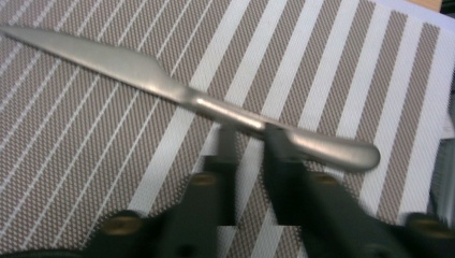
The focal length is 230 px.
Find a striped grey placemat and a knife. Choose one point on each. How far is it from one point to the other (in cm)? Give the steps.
Striped grey placemat: pixel (337, 66), depth ≈ 14.5 cm
Knife: pixel (348, 154), depth ≈ 13.0 cm
Gap in the image plane ≈ 5.3 cm
Depth gap = 14.5 − 13.0 = 1.5 cm
Distance = √(gap in the image plane² + depth gap²) = √(5.3² + 1.5²) = 5.5 cm
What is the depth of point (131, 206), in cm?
12.0
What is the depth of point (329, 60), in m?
0.145
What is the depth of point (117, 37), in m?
0.142
